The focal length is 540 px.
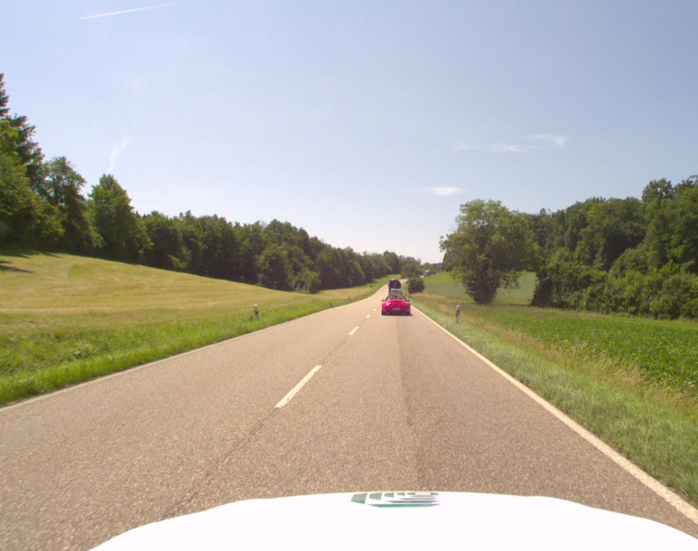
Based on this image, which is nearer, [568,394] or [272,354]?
[568,394]

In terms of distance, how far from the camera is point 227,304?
3510 centimetres

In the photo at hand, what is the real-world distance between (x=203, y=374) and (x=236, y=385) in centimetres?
156

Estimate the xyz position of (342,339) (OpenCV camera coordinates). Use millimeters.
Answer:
(-136, 2035, 17124)

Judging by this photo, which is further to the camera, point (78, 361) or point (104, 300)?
point (104, 300)

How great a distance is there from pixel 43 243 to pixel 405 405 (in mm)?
80676

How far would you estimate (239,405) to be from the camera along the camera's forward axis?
740cm

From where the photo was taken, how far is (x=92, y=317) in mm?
17707

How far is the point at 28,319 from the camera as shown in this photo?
14.3 meters

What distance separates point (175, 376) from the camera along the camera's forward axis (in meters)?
9.89

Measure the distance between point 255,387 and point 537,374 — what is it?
468 cm

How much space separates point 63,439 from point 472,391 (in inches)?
209

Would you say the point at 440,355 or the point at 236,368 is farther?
the point at 440,355

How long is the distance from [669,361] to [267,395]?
20111 millimetres

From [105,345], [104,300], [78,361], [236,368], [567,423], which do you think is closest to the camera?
[567,423]

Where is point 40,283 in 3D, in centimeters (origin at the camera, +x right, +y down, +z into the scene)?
(-1732, 47, 3192)

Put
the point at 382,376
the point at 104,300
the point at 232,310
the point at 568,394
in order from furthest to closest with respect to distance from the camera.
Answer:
1. the point at 232,310
2. the point at 104,300
3. the point at 382,376
4. the point at 568,394

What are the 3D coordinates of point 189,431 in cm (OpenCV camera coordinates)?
(-174, 170, 605)

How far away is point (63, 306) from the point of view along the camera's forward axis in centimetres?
2098

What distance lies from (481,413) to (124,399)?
5030mm

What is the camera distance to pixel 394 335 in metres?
18.5

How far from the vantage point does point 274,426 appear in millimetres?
6171

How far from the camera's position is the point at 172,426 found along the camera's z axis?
6.30 m
